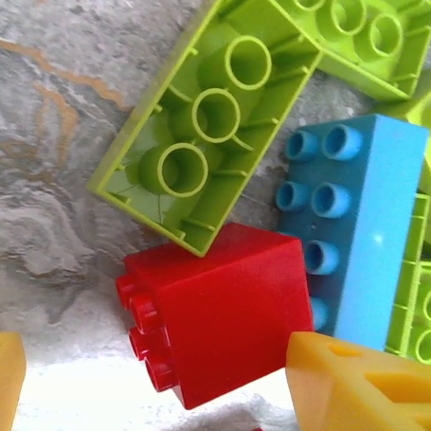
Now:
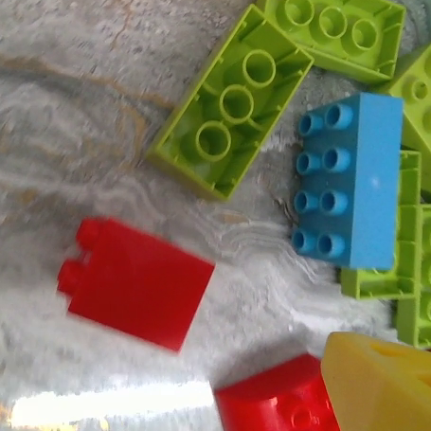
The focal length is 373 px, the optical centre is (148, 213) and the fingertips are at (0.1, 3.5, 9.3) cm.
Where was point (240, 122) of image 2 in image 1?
[220, 141]
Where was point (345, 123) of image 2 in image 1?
[350, 154]
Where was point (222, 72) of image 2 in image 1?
[196, 67]
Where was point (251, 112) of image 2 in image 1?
[236, 127]
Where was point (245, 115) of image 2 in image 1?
[228, 131]
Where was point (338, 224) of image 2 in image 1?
[322, 286]
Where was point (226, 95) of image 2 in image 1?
[202, 102]
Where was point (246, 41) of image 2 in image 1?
[230, 21]
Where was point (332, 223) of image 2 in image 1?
[313, 282]
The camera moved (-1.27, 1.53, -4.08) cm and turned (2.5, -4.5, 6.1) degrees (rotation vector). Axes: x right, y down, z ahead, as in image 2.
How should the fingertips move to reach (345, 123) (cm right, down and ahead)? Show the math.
In image 1: (350, 154)
Lens distortion: small
Without the rotation = (350, 154) rotated by (-2.5, 4.5, -6.1) degrees = (381, 145)
Parallax in x = 381 - 345 = 36 px
Pixels from centre = 381 - 148 = 233 px
Depth = (focal length * move right - pixels from centre * move ahead) / parallax = (373 * (-1.27) - 233 * (-4.08)) / 36 = (-473.71 - (-950.64)) / 36 = 476.93 / 36 = 13.2 cm
Right of the camera = (x - centre x) * depth / focal length = (345 - 148) * 13.2 / 373 = 7.0 cm
Down from the camera = (y - centre y) * depth / focal length = (123 - 213) * 13.2 / 373 = -3.2 cm
From the fingertips = (right, down, depth) - fingertips = (7.0, -3.2, 13.2) - (0.1, 3.5, 9.3) = (6.9, -6.7, 3.9) cm
If I closed now, would that point be between the fingertips? no
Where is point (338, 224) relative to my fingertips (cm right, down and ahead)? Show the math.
In image 1: (322, 286)
Lens distortion: small
Without the rotation = (322, 286) rotated by (-2.5, 4.5, -6.1) degrees = (369, 285)
Parallax in y = 285 - 224 = 61 px
Pixels from centre = 285 - 213 = 72 px
Depth = (focal length * move down - pixels from centre * move ahead) / parallax = (373 * 1.53 - 72 * (-4.08)) / 61 = (570.69 - (-293.76)) / 61 = 864.45 / 61 = 14.2 cm
Right of the camera = (x - centre x) * depth / focal length = (338 - 148) * 14.2 / 373 = 7.2 cm
Down from the camera = (y - centre y) * depth / focal length = (224 - 213) * 14.2 / 373 = 0.4 cm
From the fingertips = (right, down, depth) - fingertips = (7.2, 0.4, 14.2) - (0.1, 3.5, 9.3) = (7.1, -3.1, 4.9) cm
If I closed now, would that point be between the fingertips? no
